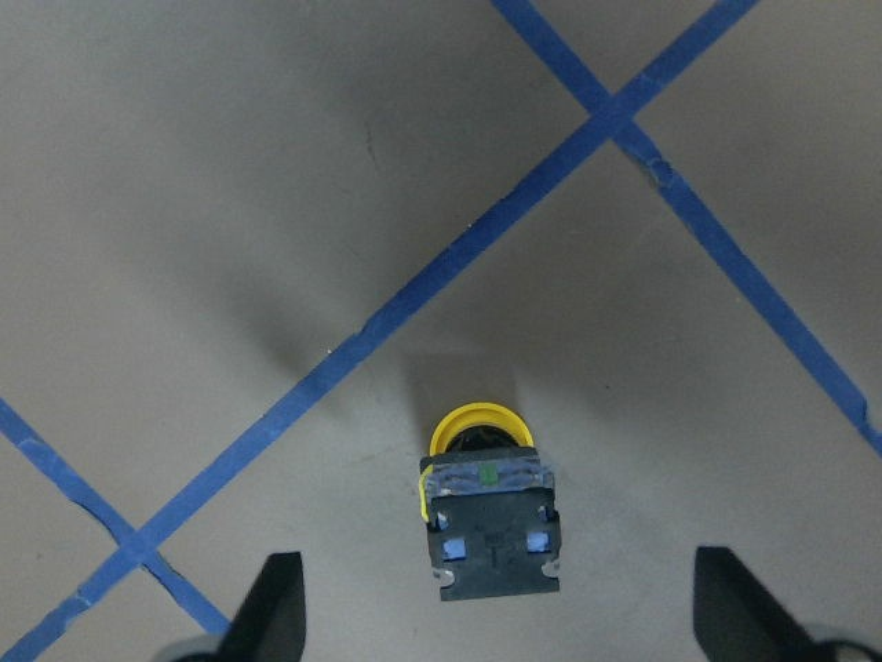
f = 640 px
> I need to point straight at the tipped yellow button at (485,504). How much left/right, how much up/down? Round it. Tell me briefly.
0 cm to the left and 1 cm up.
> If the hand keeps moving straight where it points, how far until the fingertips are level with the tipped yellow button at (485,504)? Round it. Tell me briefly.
About 1 cm.
